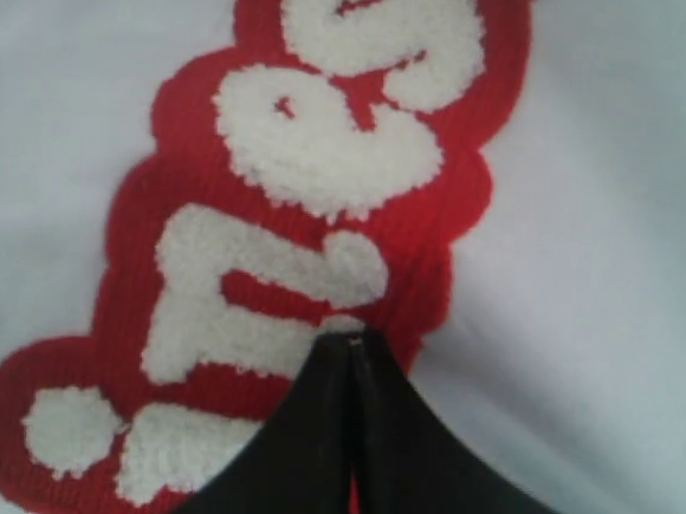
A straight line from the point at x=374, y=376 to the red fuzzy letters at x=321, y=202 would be 3.4 centimeters long.
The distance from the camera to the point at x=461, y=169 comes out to 11.2 centimeters.
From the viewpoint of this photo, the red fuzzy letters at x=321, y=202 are 11.0 centimeters away.
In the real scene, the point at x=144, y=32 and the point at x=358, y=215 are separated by 5.5 centimeters, point to point.
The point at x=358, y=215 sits 11.1 centimeters from the camera.
